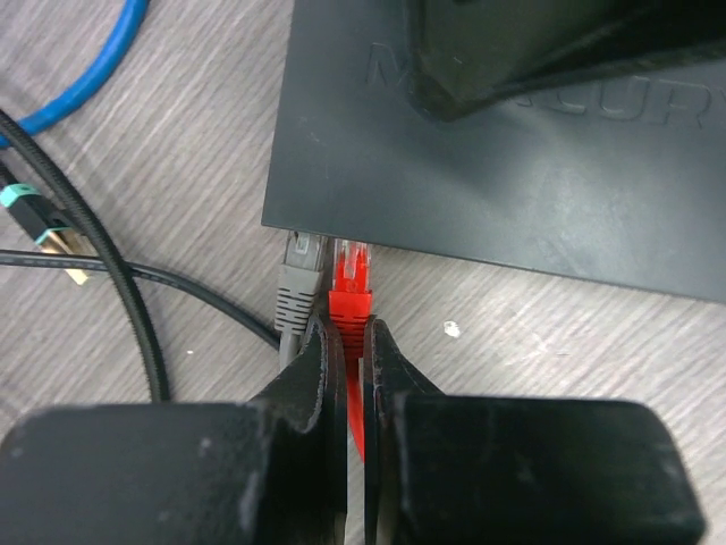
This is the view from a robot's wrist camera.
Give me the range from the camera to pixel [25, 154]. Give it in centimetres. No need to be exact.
14 cm
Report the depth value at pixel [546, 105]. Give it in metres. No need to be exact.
0.12 m
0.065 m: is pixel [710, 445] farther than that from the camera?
yes
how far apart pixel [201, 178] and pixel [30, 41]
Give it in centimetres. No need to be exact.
8 cm
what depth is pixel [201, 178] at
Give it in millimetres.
158 mm
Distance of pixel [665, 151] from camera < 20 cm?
yes
